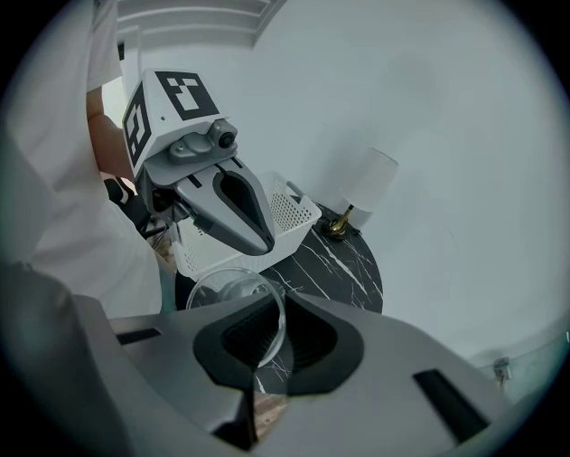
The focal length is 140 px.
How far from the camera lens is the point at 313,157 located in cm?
69.3

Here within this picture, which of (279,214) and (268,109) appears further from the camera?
(268,109)

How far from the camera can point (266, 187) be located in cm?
50.1

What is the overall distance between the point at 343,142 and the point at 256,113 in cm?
68.8

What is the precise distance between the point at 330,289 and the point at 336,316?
0.43m

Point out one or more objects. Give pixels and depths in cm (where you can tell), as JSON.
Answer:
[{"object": "black marble table", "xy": [350, 267], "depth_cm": 51.3}, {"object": "clear cup", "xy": [233, 287]}]

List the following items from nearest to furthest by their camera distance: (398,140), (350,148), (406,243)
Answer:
(398,140) → (406,243) → (350,148)

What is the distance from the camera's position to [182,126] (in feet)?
0.26

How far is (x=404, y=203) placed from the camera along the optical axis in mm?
420

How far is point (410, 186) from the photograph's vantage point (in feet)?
1.25

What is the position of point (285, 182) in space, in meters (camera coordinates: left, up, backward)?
(-0.003, 0.149, -0.429)

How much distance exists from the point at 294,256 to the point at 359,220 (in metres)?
0.37

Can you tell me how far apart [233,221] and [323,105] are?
74.5cm

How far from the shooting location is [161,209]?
4.85 inches

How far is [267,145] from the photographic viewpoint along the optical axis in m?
0.93

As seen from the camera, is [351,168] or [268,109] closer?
[351,168]

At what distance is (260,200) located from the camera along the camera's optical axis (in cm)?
14.8

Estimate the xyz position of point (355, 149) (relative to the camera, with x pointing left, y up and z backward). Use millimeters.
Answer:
(-304, 339, -504)
